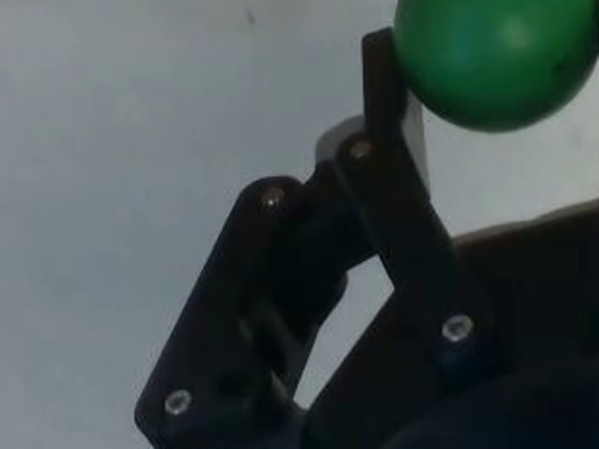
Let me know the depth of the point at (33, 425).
58.1 cm from the camera.
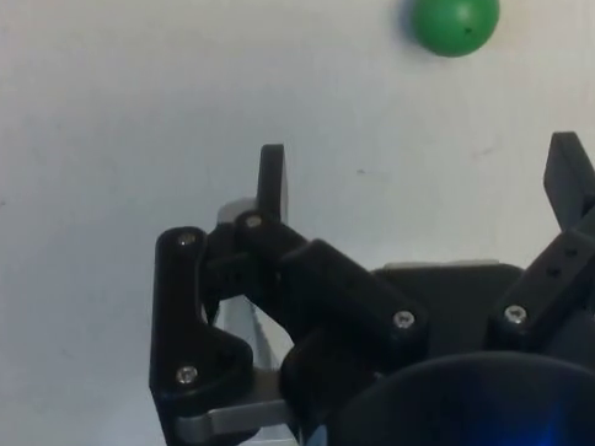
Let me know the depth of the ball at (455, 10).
36.4 cm from the camera.
